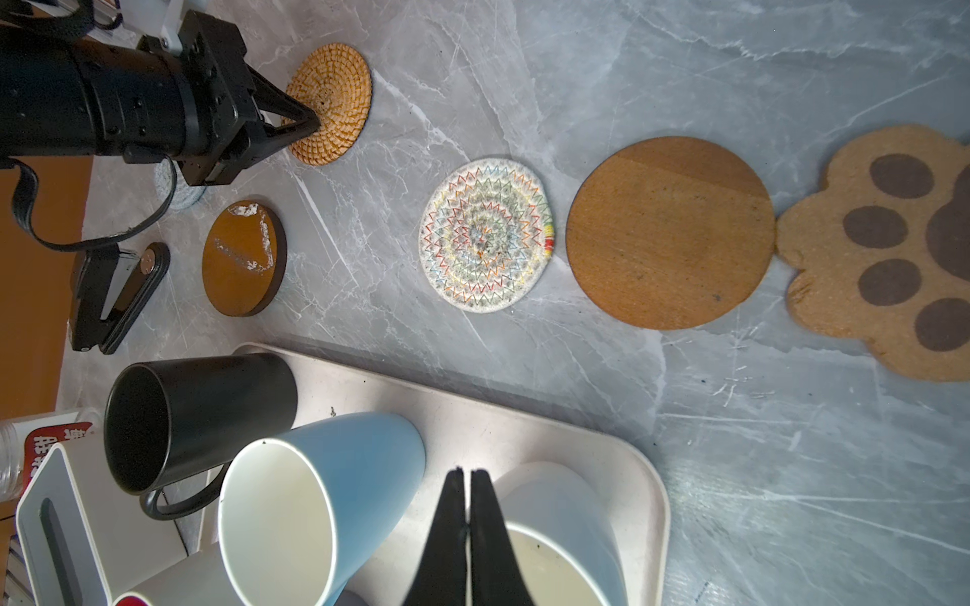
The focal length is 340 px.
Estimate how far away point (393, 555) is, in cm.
26.1
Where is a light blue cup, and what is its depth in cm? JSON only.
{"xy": [321, 485], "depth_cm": 16.1}
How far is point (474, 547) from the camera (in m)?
0.067
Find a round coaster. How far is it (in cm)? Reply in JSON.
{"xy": [672, 215], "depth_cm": 20.1}
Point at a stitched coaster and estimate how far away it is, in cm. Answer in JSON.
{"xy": [331, 79], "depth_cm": 31.8}
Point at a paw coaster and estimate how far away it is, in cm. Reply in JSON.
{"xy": [874, 238], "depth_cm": 17.1}
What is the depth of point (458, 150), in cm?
26.9
